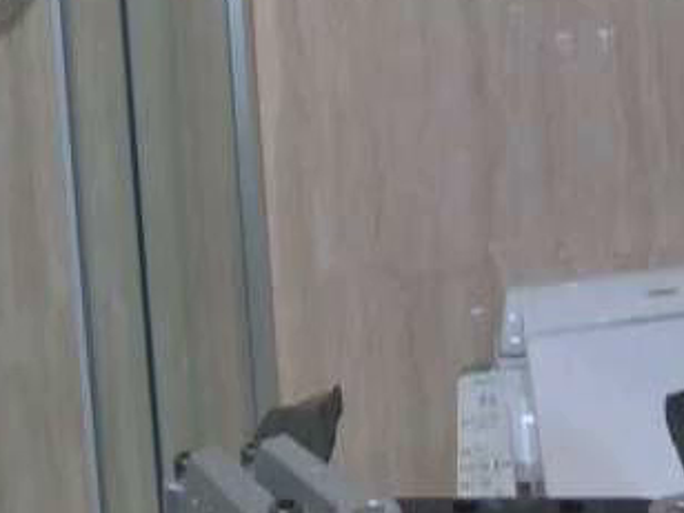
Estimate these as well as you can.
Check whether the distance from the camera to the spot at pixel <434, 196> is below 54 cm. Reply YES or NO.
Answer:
NO
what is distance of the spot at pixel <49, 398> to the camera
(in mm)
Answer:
around 1199 mm
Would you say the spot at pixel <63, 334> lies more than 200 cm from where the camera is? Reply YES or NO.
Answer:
NO
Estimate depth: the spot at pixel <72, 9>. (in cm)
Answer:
around 73.7 cm
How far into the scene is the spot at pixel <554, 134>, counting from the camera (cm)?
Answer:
around 106.5 cm
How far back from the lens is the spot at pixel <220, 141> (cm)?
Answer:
around 108.6 cm
